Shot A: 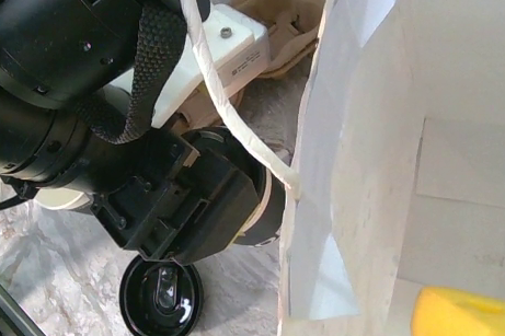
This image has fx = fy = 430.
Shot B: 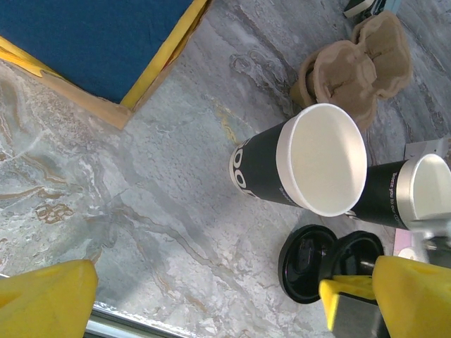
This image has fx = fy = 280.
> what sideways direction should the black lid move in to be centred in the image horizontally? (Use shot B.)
left
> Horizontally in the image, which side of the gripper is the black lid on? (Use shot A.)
left
